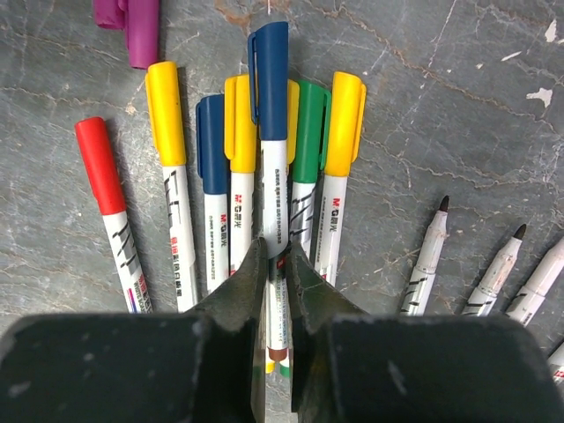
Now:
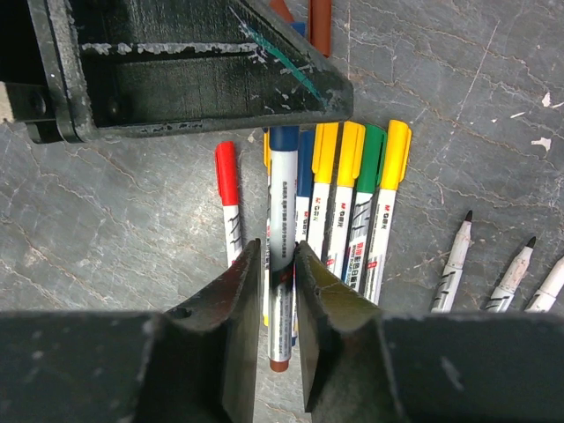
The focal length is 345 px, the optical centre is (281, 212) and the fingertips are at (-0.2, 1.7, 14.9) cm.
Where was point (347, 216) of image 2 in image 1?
[283, 217]
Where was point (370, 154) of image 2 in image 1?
[309, 126]
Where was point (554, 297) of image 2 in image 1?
[543, 296]
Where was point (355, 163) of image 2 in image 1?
[289, 141]
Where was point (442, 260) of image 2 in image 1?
[410, 260]
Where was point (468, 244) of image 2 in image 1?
[443, 241]
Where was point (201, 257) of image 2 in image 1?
[87, 283]
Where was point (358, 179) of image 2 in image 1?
[293, 163]
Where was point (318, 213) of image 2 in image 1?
[241, 216]
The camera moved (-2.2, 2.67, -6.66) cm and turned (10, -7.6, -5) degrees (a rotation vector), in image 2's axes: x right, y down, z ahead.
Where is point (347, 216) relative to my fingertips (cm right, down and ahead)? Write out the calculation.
Match in image 1: (283, 217)
Lens distortion: small
Corrected for the turn = (283, 217) rotated by (-10, 7.6, 5) degrees = (326, 281)
Disparity in y = 281 − 216 = 65 px
Pixels from centre = 281 − 212 = 69 px
Depth = (focal length × move down − pixels from centre × move ahead) / disparity = (345 × 2.67 − 69 × (-6.66)) / 65 = (921.15 − (-459.54)) / 65 = 1380.69 / 65 = 21.2 cm
Right of the camera = (x − centre x) × depth / focal length = (347 − 281) × 21.2 / 345 = 4.1 cm
Down from the camera = (y − centre y) × depth / focal length = (216 − 212) × 21.2 / 345 = 0.2 cm
From the fingertips = (right, down, depth) − fingertips = (4.1, 0.2, 21.2) − (-0.2, 1.7, 14.9) = (4.3, -1.5, 6.3) cm
Would closing now pinch that exact spot? no
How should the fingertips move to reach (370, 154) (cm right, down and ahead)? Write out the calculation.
Match in image 1: (309, 126)
Lens distortion: small
Corrected for the turn = (309, 126) rotated by (-10, 7.6, 5) degrees = (359, 192)
Disparity in y = 192 − 154 = 38 px
Pixels from centre = 192 − 212 = -20 px
Depth = (focal length × move down − pixels from centre × move ahead) / disparity = (345 × 2.67 − (-20) × (-6.66)) / 38 = (921.15 − 133.2) / 38 = 787.95 / 38 = 20.7 cm
Right of the camera = (x − centre x) × depth / focal length = (370 − 281) × 20.7 / 345 = 5.3 cm
Down from the camera = (y − centre y) × depth / focal length = (154 − 212) × 20.7 / 345 = -3.5 cm
From the fingertips = (right, down, depth) − fingertips = (5.3, -3.5, 20.7) − (-0.2, 1.7, 14.9) = (5.5, -5.2, 5.8) cm
Would closing now pinch that exact spot? no
